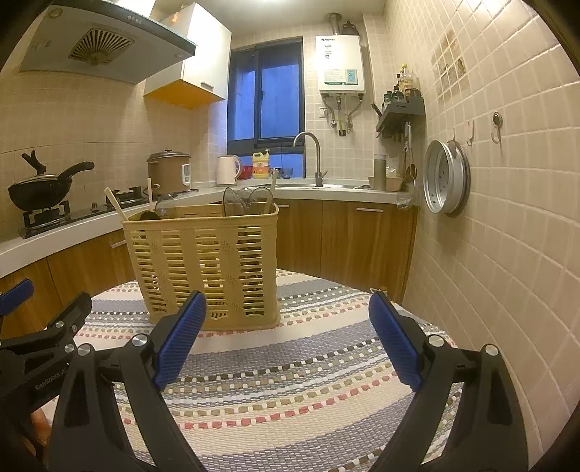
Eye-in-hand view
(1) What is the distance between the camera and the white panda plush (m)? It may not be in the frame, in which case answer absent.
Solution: absent
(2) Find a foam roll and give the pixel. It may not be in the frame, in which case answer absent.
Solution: absent
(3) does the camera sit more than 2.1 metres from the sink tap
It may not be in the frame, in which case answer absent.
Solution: No
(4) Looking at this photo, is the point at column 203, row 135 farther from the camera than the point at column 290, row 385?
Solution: Yes
